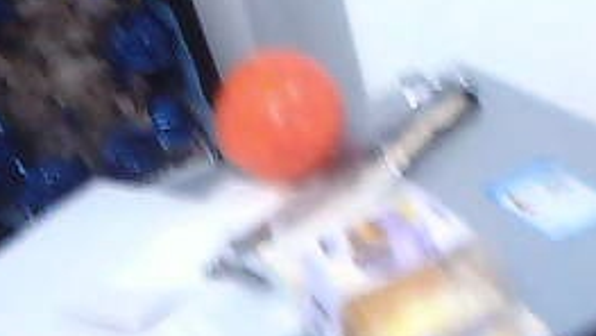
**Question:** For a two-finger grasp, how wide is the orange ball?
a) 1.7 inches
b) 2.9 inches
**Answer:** b

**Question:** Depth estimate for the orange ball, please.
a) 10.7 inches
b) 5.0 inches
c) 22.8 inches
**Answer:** c

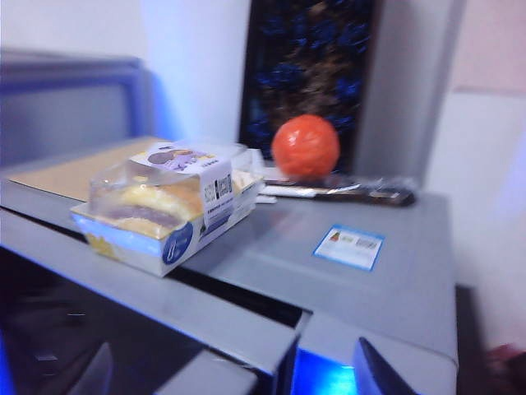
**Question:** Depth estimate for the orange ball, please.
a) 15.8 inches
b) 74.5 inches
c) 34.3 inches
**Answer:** a

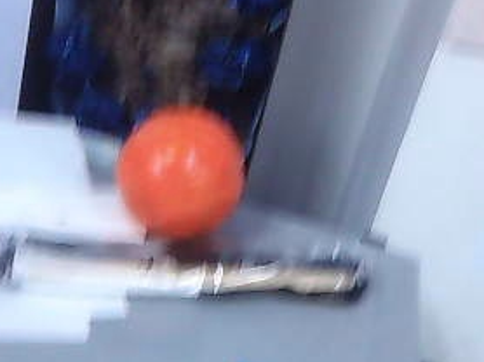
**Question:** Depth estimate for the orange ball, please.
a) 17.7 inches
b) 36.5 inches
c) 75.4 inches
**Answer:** a

